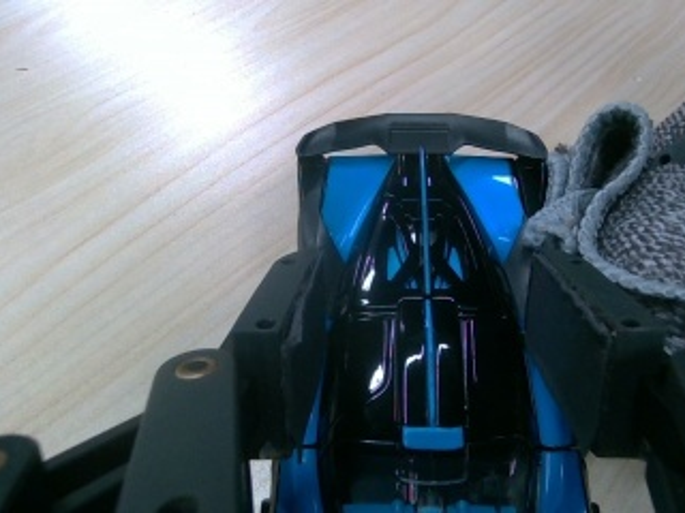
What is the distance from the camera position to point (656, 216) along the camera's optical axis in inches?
4.15

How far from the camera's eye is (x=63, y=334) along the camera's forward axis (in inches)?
5.59

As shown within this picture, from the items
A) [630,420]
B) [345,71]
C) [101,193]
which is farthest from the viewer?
[345,71]

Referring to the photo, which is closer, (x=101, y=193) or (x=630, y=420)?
(x=630, y=420)

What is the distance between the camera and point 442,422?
0.081 metres

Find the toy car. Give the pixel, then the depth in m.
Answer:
[422, 321], 0.090 m

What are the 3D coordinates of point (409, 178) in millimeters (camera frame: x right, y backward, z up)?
(17, -112, 19)

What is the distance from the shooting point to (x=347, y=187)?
114 millimetres

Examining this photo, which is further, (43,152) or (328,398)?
(43,152)

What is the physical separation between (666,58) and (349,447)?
213 millimetres

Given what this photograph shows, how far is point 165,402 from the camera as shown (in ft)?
0.205

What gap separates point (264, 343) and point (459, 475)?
4.2 cm

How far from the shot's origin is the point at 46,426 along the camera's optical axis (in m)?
0.129

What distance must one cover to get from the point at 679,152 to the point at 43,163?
0.208 meters

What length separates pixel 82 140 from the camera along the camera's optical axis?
18.3 centimetres

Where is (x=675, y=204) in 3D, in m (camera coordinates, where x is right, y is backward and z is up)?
(0.082, -0.107, 0.013)

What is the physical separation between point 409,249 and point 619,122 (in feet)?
0.199

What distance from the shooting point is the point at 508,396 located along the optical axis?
8.6 centimetres
